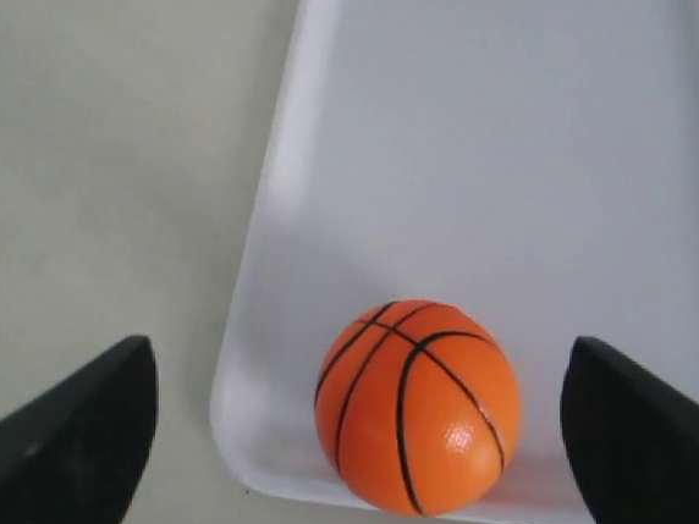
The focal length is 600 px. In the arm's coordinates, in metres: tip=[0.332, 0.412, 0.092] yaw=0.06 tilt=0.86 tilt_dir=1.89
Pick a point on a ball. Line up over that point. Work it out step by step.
Ball: at (417, 407)
Going straight down, the gripper lands at: (396, 406)
Offset right in the picture: about 0.005 m
Offset up in the picture: about 0.000 m
Picture right, in the arm's axes = (cos(yaw), sin(yaw)) = (cos(0.06), sin(0.06)) = (0.998, 0.060)
Picture up, in the arm's axes = (-sin(yaw), cos(yaw)) = (-0.060, 0.998)
Move = offset right * picture right + offset up * picture up = 0.005 * (0.998, 0.060) + 0.000 * (-0.060, 0.998) = (0.005, 0.000) m
New position = tip + move = (0.332, 0.412) + (0.005, 0.000) = (0.337, 0.412) m
Distance to move = sqrt(0.005^2 + 0.000^2) = 0.005 m
Lined up already (within 0.02 m)? 0.005 < 0.02, so yes
